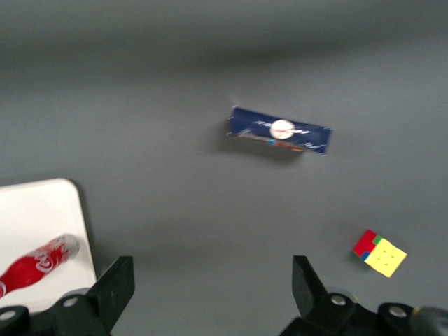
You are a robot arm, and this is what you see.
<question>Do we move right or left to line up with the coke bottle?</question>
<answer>left</answer>
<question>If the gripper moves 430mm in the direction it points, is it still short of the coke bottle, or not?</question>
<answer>No.</answer>
